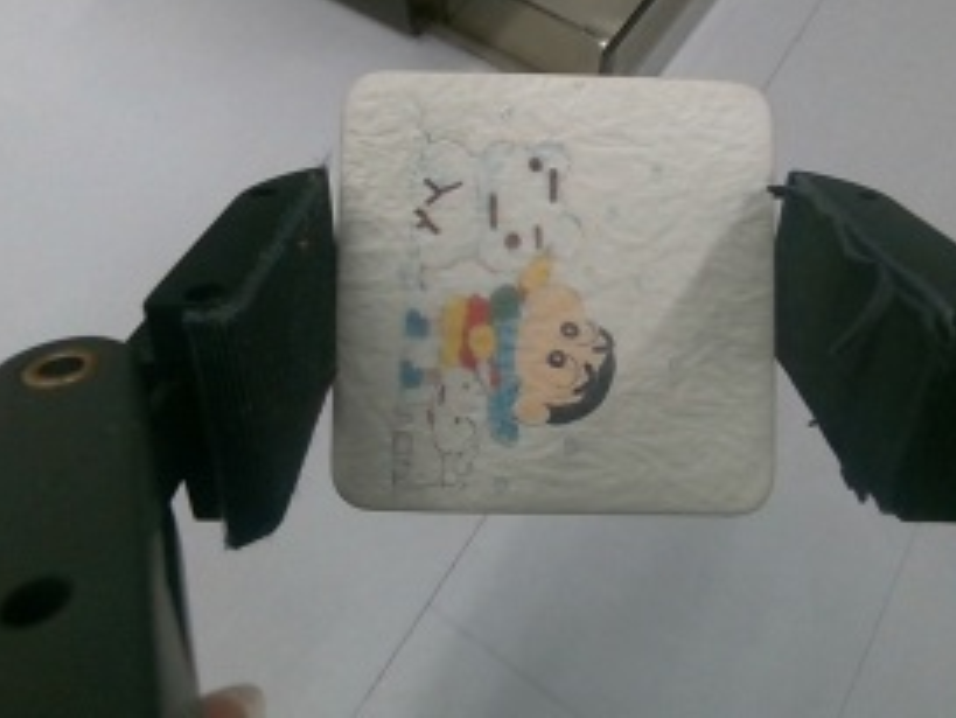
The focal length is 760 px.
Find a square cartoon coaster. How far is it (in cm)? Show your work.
Pixel: (551, 387)
Edge pixels: (341, 292), (772, 292)
Span in pixels = 772 - 341 = 431 px
Physical span ≈ 6.0 cm
Depth = focal length · physical span / span in pixels = 760 · 6.0 / 431 = 10.6 cm
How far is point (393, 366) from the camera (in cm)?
10.3
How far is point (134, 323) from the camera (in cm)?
22.2
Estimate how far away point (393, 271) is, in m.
0.105
